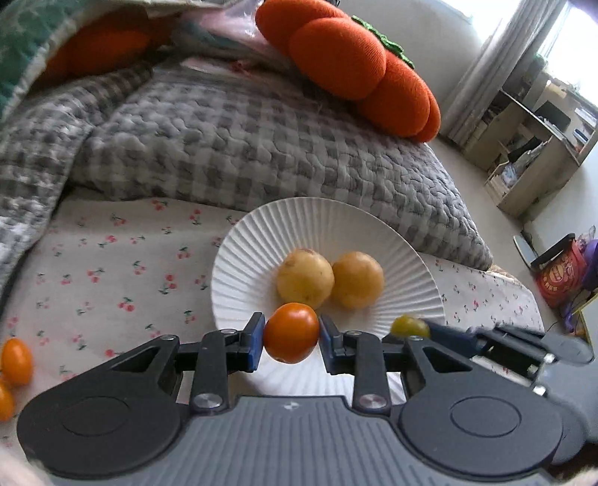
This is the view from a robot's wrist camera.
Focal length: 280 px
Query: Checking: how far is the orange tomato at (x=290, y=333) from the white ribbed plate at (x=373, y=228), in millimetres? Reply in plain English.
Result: distance from the orange tomato at (x=290, y=333) to the white ribbed plate at (x=373, y=228) is roughly 183 mm
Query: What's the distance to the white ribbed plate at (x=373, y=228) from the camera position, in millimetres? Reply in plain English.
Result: The camera is separated from the white ribbed plate at (x=373, y=228) by 281 mm.
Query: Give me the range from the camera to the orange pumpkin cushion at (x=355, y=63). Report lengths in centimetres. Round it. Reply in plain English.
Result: The camera sees the orange pumpkin cushion at (x=355, y=63) at a depth of 28 cm.
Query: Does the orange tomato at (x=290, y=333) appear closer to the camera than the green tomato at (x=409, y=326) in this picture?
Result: Yep.
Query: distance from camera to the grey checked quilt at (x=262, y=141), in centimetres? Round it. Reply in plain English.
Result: The grey checked quilt at (x=262, y=141) sits 27 cm from the camera.
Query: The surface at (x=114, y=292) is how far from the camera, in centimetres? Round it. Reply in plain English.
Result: From where the picture was taken, the surface at (x=114, y=292) is about 20 cm away.
